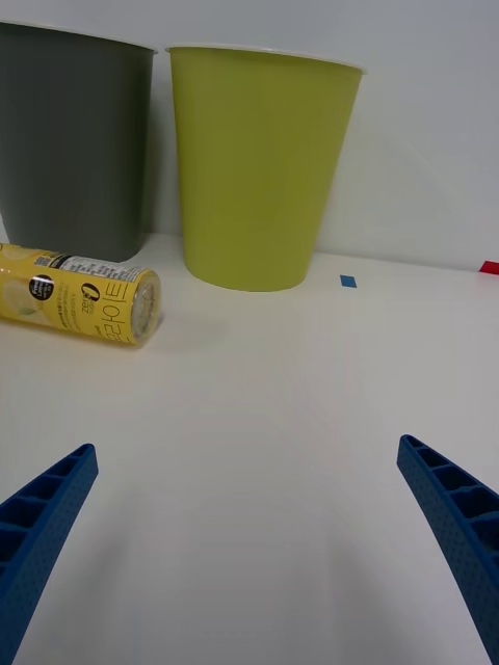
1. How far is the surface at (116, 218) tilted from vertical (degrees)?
4
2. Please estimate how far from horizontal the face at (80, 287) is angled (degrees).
51
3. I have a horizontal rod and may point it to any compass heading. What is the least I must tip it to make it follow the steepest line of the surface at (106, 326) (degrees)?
79
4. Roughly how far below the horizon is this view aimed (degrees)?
30
